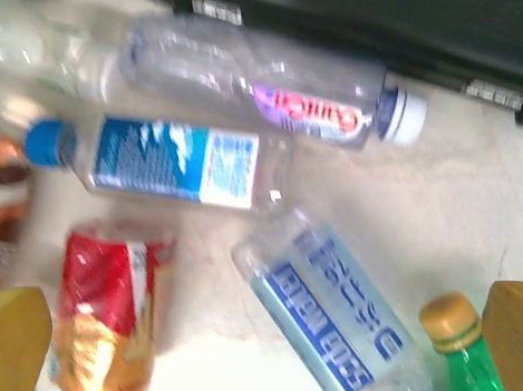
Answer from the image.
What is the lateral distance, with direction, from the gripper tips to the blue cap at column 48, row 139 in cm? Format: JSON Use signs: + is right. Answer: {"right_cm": -12.9}
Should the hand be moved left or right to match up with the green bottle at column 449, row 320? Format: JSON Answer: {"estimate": "right"}
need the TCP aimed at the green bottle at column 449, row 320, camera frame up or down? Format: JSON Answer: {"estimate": "down"}
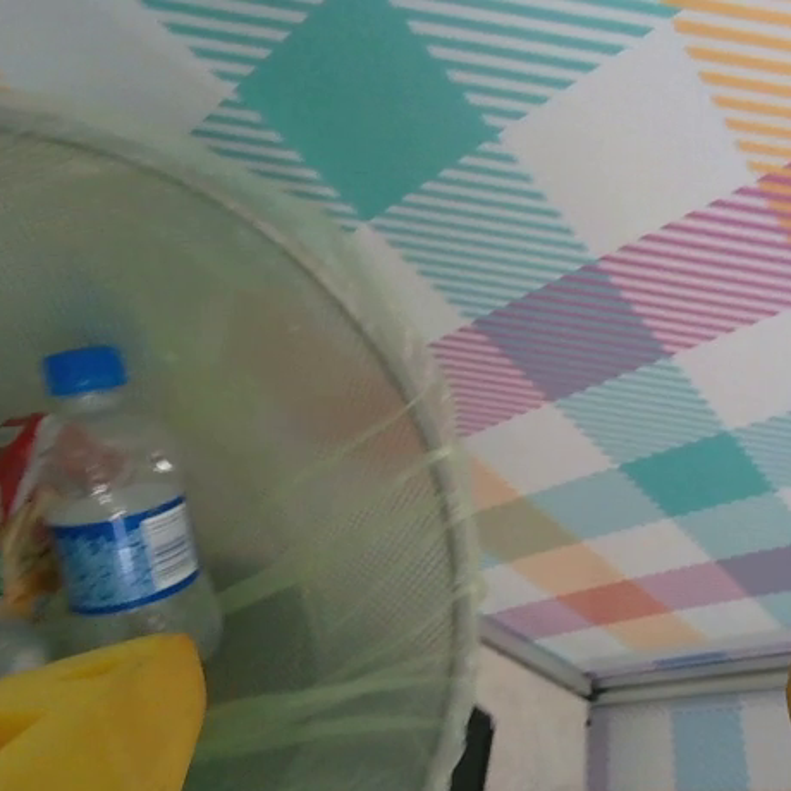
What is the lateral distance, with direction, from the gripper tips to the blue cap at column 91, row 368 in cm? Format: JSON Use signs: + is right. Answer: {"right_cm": -17.2}
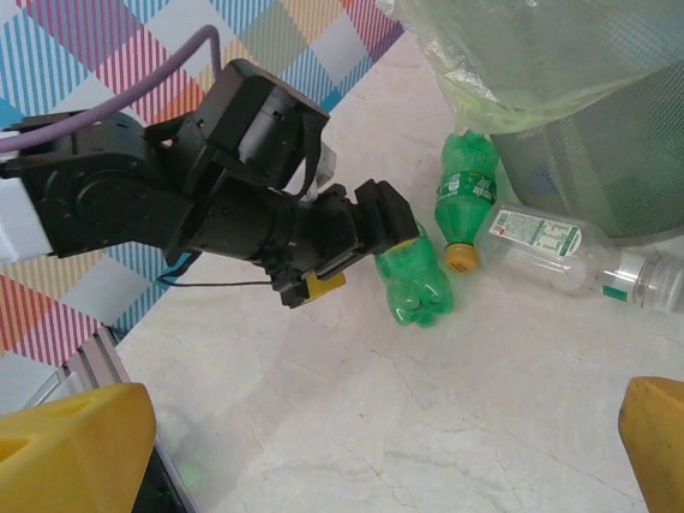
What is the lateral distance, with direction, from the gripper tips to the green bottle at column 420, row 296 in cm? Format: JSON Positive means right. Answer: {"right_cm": 3.6}
